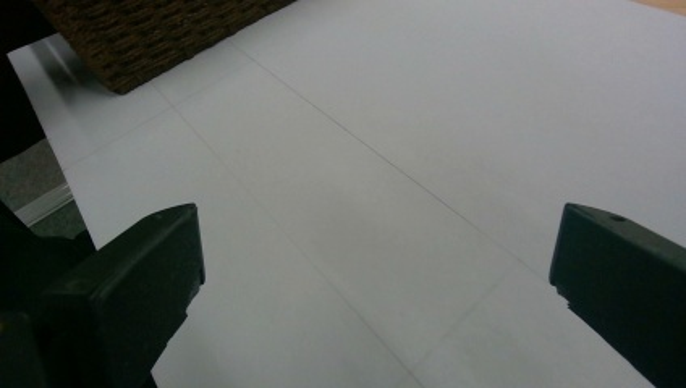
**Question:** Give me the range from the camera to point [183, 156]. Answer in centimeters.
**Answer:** 29.2

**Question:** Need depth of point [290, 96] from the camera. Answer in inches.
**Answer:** 12.5

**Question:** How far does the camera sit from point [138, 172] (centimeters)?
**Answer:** 28.8

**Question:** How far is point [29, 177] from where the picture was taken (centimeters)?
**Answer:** 133.0

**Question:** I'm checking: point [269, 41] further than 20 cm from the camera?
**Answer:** Yes.

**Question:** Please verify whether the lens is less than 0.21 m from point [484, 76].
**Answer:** No.

